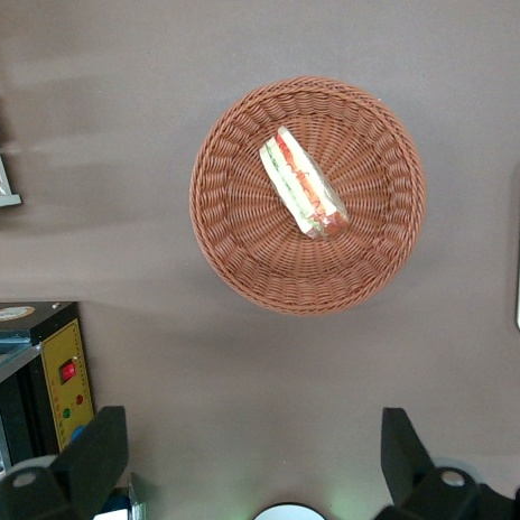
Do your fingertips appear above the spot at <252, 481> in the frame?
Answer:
Yes
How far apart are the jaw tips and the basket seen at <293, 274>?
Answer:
Around 44.7 cm
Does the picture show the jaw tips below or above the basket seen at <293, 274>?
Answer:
Below
